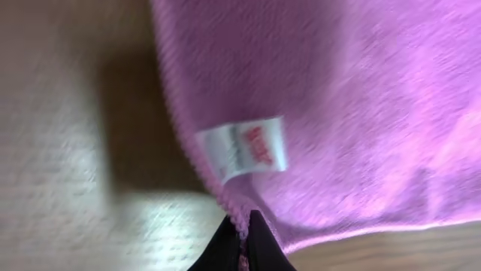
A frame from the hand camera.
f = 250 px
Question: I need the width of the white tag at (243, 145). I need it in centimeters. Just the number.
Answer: 2.2

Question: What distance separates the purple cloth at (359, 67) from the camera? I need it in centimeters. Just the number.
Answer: 11.4

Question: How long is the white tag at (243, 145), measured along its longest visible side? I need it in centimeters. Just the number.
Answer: 3.4

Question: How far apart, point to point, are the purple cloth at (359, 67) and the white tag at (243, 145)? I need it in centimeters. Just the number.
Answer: 6.6

